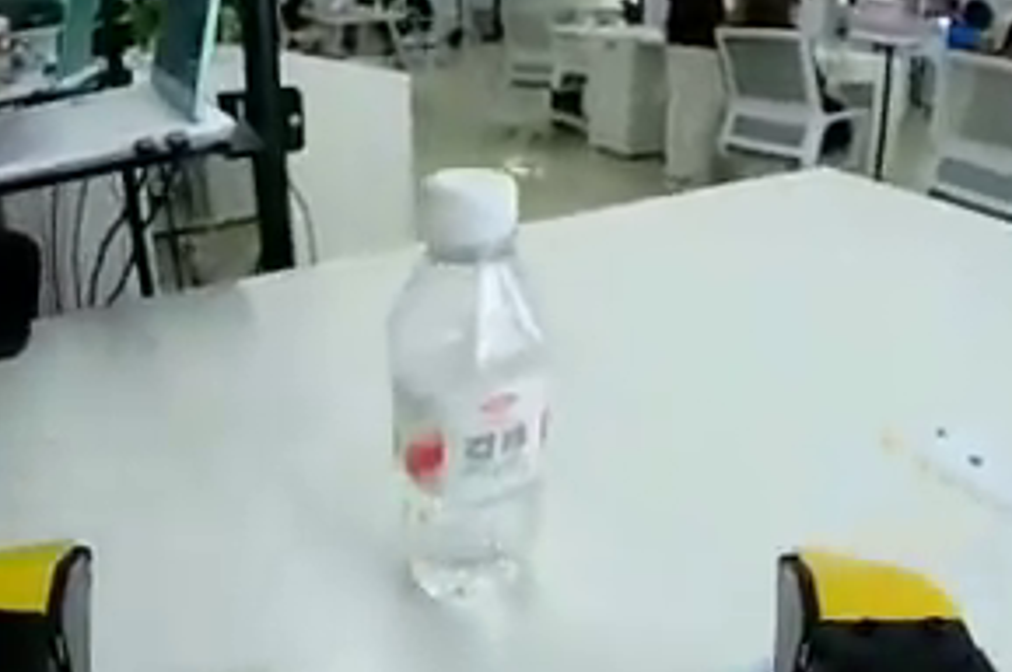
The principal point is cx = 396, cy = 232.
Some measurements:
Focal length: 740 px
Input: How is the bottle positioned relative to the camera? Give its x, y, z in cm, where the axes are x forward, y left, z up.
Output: (24.7, -1.4, -3.3)
